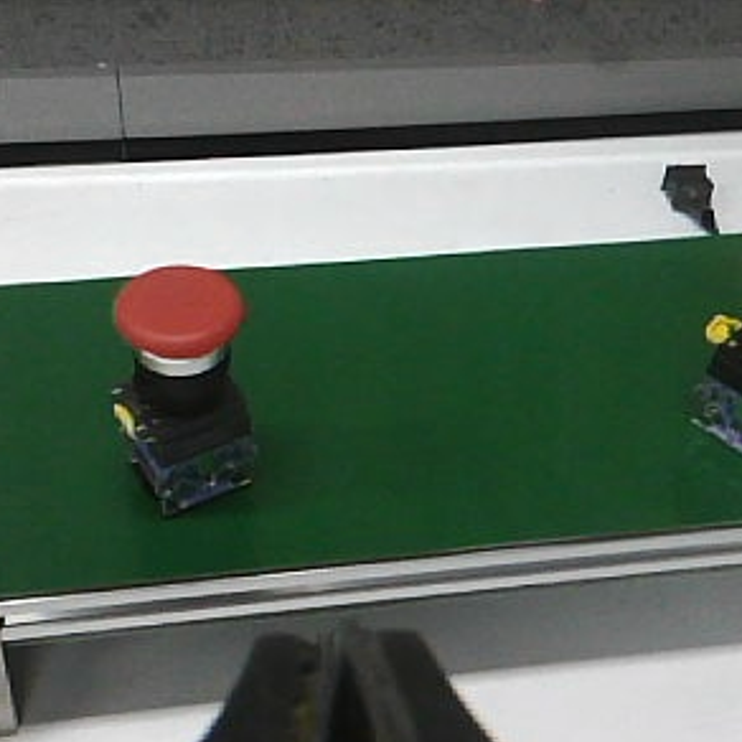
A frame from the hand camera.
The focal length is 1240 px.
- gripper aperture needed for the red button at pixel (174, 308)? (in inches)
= 1.5
